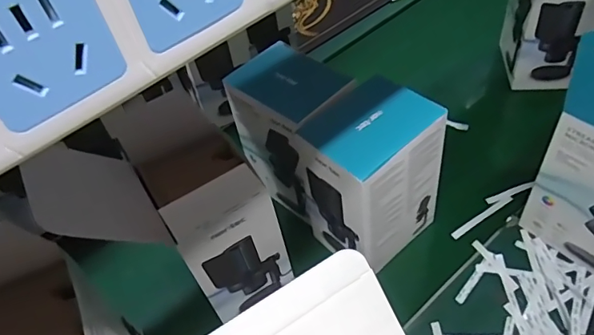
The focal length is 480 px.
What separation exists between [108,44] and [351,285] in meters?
0.266

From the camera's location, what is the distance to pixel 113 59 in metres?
0.130

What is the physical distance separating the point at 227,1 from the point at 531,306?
2.059 feet

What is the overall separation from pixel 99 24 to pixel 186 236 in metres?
0.385

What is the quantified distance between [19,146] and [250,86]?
1.746 ft

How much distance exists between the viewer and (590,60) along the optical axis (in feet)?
1.468

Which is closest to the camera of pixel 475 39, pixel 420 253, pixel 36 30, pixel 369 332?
pixel 36 30

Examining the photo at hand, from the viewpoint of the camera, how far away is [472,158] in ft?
3.298

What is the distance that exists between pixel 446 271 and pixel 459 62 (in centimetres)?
59.4

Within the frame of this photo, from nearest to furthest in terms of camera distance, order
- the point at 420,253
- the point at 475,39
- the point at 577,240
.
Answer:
the point at 577,240 < the point at 420,253 < the point at 475,39

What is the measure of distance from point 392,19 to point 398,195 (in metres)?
0.697

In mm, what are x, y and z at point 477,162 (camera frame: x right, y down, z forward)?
(379, -11, 1004)

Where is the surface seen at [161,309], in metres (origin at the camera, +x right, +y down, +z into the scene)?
(-0.223, 0.234, 0.786)

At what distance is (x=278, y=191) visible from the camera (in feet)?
2.503

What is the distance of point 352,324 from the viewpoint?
352 millimetres

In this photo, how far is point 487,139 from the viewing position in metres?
0.982

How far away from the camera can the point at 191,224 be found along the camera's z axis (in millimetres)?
484

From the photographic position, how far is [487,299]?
0.641 m

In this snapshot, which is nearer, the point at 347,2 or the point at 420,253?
the point at 420,253

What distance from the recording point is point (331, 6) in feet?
3.825

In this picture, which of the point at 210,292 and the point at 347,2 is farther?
the point at 347,2

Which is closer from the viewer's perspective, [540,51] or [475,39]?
[540,51]

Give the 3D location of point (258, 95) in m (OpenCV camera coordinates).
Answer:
(-0.051, -0.095, 0.636)
